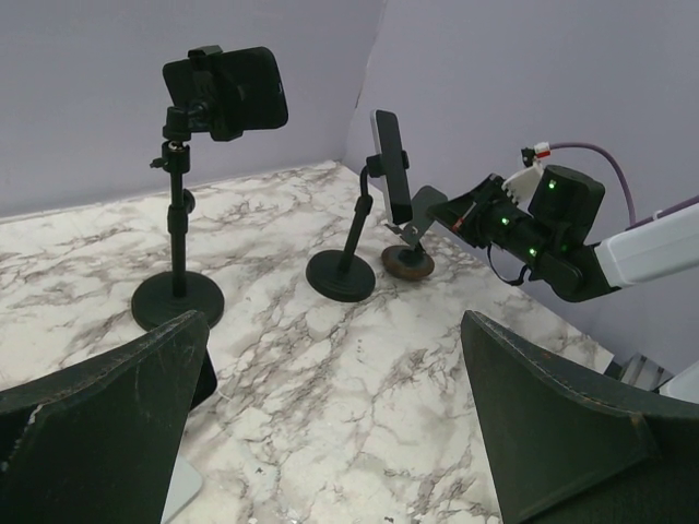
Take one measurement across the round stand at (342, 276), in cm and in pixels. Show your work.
Actual size ≈ 11.0 cm
Opposite edges: (307, 265), (373, 287)
Size in pixels = √((373 - 307)² + (287 - 265)²) = 70 px
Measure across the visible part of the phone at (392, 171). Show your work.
Actual size ≈ 14.4 cm
Opposite edges: (383, 110), (401, 224)
Size in pixels = √((401 - 383)² + (224 - 110)²) = 115 px
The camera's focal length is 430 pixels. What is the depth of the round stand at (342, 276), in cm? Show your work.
Depth = focal length × actual size / size in pixels = 430 × 11.0 / 70 = 67.6 cm
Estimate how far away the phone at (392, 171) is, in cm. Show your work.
Depth = focal length × actual size / size in pixels = 430 × 14.4 / 115 = 53.8 cm
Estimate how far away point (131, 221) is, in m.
0.664
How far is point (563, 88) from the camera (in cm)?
69.4
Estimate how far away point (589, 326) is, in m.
0.776
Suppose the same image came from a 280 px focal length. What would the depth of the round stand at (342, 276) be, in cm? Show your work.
Depth = focal length × actual size / size in pixels = 280 × 11.0 / 70 = 44.0 cm
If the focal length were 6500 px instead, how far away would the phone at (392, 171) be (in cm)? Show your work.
Depth = focal length × actual size / size in pixels = 6500 × 14.4 / 115 = 813.9 cm
